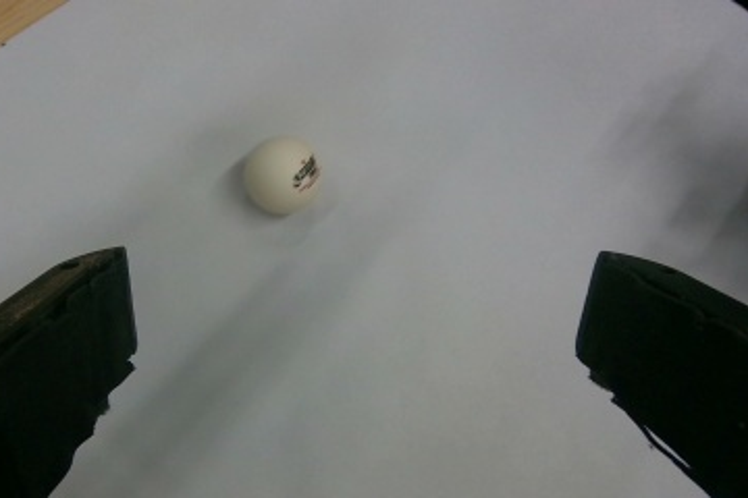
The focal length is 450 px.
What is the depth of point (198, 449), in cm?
21.1
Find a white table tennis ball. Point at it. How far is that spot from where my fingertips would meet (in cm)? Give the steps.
Where the fingertips would meet: pixel (352, 279), depth ~ 11.4 cm
White table tennis ball: pixel (281, 169), depth ~ 21.6 cm
Ahead = object depth - fingertip depth = 21.6 - 11.4 = 10.2 cm
Right of the fingertips ~ -2.5 cm
Down from the fingertips ~ -4.6 cm
Distance = sqrt(ahead**2 + right**2 + down**2) = sqrt(10.2**2 + (-2.5)**2 + (-4.6)**2) = 11.5 cm
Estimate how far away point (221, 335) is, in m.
0.227
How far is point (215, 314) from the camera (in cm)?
23.0
